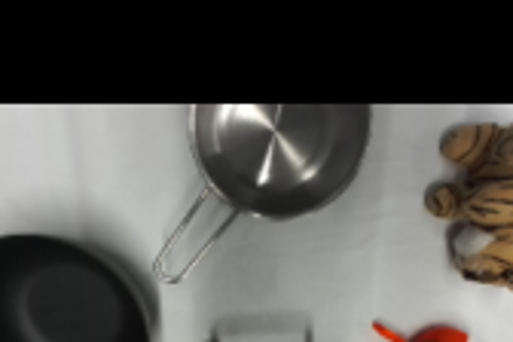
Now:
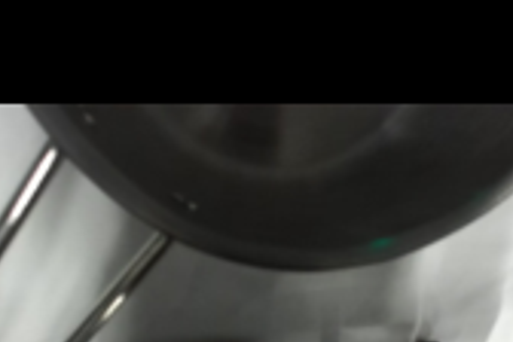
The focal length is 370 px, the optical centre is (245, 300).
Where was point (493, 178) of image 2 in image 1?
[334, 190]
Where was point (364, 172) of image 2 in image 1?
[305, 190]
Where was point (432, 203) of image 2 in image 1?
[318, 199]
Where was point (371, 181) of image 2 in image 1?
[305, 193]
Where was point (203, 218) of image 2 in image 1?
[247, 205]
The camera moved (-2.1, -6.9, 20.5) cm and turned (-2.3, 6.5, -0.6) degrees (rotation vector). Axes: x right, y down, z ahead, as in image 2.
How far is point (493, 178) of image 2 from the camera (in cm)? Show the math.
Match in image 1: (334, 190)
Lens distortion: small
Corrected for the turn = (334, 190) rotated by (2.3, -6.5, 0.6) degrees = (293, 177)
Parallax in x = 293 - 493 = -200 px
Pixels from centre = 293 - 245 = 48 px
Depth = (focal length * move right - pixels from centre * move ahead) / parallax = (370 * (-2.1) - 48 * 20.5) / (-200) = (-777 - 984) / (-200) = -1761 / (-200) = 8.8 cm
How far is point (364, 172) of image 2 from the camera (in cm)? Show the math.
Match in image 1: (305, 190)
Lens distortion: small
Corrected for the turn = (305, 190) rotated by (2.3, -6.5, 0.6) degrees = (264, 175)
Parallax in x = 264 - 364 = -100 px
Pixels from centre = 264 - 245 = 19 px
Depth = (focal length * move right - pixels from centre * move ahead) / parallax = (370 * (-2.1) - 19 * 20.5) / (-100) = (-777 - 389.5) / (-100) = -1166.5 / (-100) = 11.7 cm
